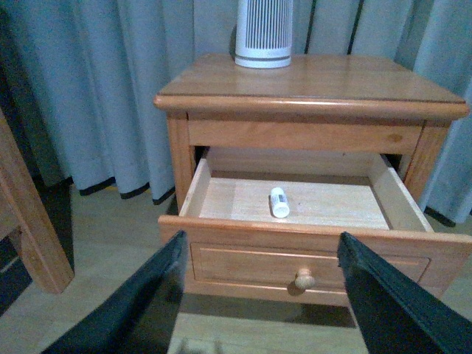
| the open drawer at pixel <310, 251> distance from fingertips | 11.1 in |
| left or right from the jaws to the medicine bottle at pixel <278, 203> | right |
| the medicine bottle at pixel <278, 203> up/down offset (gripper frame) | down: 8.7 in |
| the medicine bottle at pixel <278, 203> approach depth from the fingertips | 13.7 in |
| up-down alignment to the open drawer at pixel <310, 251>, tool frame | down: 7.4 in |
